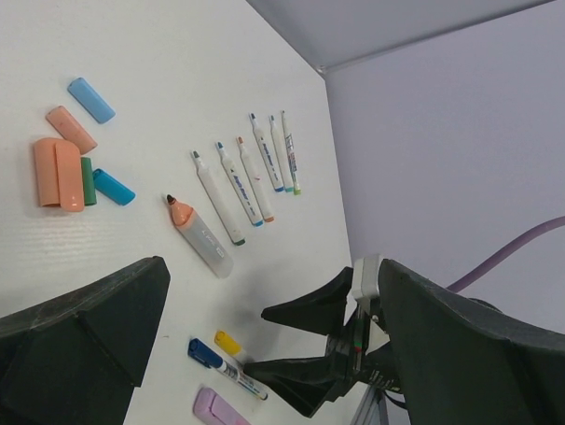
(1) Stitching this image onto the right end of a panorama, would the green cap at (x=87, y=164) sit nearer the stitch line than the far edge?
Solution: yes
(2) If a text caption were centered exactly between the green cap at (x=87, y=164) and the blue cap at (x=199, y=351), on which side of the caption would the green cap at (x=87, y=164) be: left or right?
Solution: left
